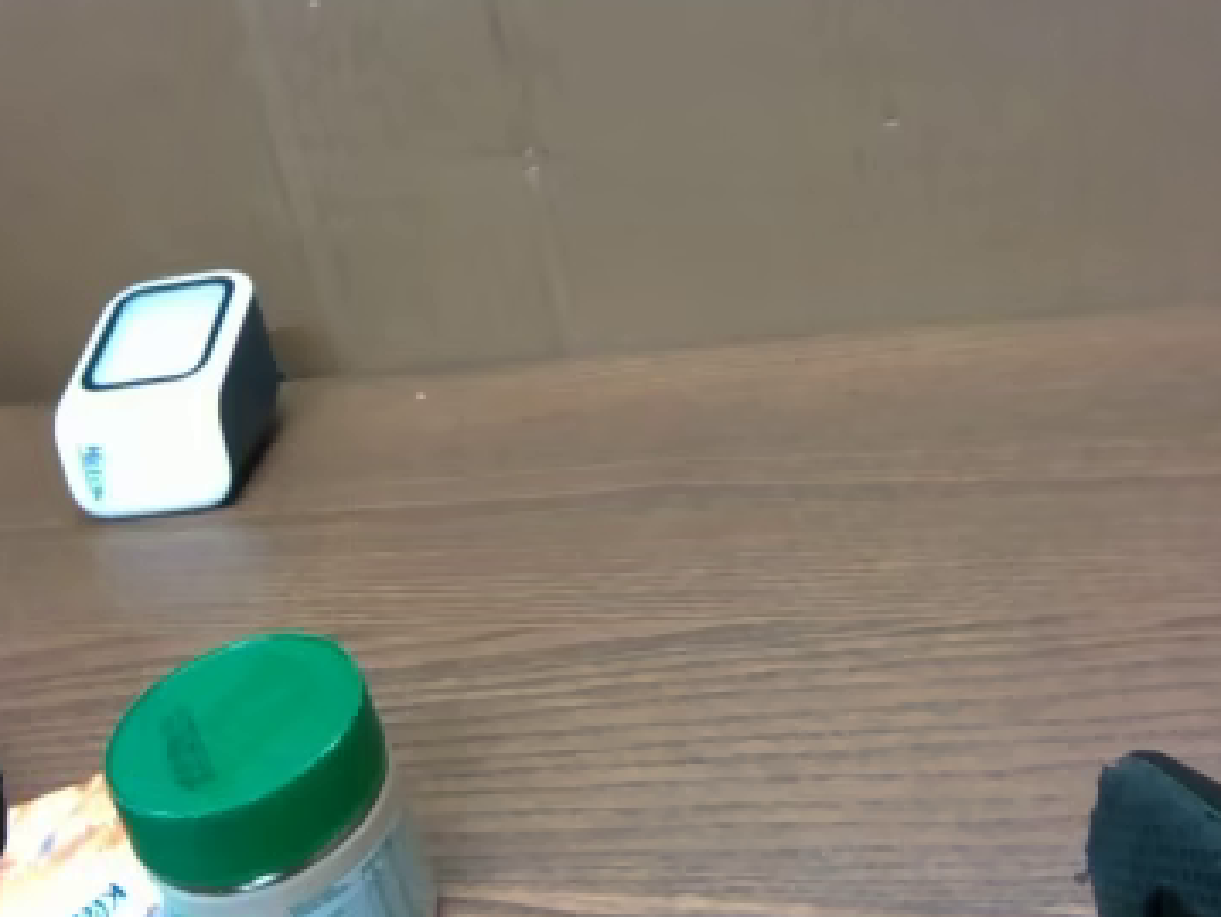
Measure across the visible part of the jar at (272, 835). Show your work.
Physical size: about 6.0 cm
Endpoints: (154, 875), (400, 793)
Size in pixels = sqrt((400 - 154)^2 + (875 - 793)^2) = 259 px
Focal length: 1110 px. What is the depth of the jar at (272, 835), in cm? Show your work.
Depth = focal length * physical size / size in pixels = 1110 * 6.0 / 259 = 25.7 cm
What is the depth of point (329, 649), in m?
0.293
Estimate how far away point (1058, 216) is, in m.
0.566
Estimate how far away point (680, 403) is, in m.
0.575
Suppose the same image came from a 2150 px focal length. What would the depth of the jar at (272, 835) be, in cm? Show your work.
Depth = focal length * physical size / size in pixels = 2150 * 6.0 / 259 = 49.8 cm
